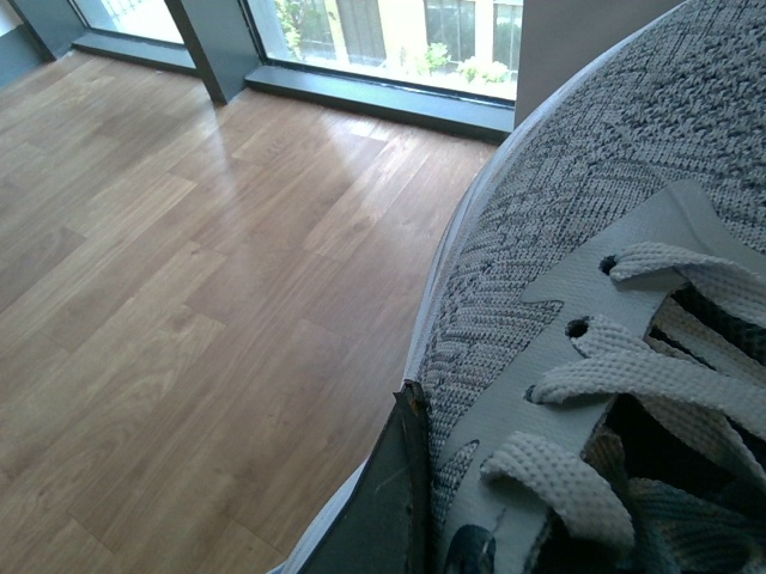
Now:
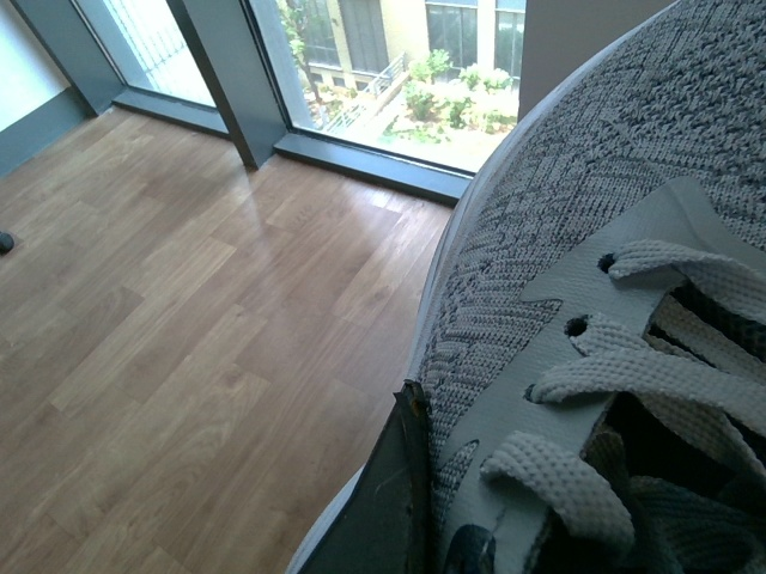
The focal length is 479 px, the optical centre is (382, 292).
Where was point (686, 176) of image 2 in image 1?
moved
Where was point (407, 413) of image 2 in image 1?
on the gripper
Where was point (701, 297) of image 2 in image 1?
on the gripper
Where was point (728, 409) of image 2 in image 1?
on the gripper
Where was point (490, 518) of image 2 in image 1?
on the gripper
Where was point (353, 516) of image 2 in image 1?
on the gripper
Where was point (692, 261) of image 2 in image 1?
on the gripper
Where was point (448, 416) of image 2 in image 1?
on the gripper
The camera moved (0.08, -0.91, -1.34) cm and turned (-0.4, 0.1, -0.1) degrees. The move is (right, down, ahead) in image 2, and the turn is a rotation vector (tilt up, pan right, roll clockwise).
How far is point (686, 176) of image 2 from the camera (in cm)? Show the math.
In image 1: it moved, so can't triangulate
Depth by eye ≈ 8.6 cm
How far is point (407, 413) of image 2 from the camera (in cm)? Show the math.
In image 1: it moves with the camera, so can't triangulate
Depth by eye ≈ 8.4 cm
